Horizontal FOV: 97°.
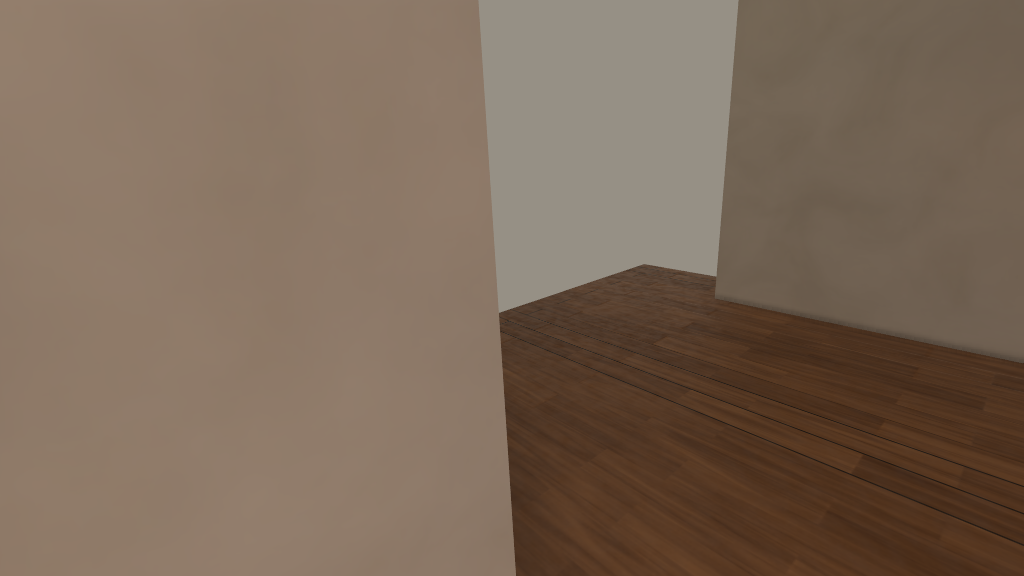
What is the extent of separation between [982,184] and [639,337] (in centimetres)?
146.6

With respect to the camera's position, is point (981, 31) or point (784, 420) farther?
point (981, 31)

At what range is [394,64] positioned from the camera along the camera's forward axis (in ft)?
1.10

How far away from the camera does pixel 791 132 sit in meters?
2.27

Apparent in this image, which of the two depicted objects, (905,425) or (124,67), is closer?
(124,67)

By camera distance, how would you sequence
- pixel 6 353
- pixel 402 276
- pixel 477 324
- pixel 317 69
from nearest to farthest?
pixel 6 353, pixel 317 69, pixel 402 276, pixel 477 324

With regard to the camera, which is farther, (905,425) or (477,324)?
(905,425)

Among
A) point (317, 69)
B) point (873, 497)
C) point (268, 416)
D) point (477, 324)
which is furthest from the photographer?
point (873, 497)

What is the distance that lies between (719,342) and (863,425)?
715mm

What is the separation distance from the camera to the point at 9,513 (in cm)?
24.5

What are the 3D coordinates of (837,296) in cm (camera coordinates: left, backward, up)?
(-161.8, -227.7, -4.2)

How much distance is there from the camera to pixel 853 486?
4.108ft

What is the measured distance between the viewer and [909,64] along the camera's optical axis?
1.89 m

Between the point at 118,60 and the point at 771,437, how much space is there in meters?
1.72

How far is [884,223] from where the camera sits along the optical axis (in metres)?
2.07

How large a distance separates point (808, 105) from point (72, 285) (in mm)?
2693

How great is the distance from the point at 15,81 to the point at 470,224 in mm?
277

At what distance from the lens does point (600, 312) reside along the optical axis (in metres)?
2.65

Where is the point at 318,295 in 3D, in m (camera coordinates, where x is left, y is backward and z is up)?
(0.139, -0.330, -0.005)

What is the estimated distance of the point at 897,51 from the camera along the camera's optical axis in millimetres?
1908

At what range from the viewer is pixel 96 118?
238 millimetres

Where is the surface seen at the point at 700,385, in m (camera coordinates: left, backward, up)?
(-0.743, -1.806, -0.384)

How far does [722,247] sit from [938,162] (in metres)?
0.98
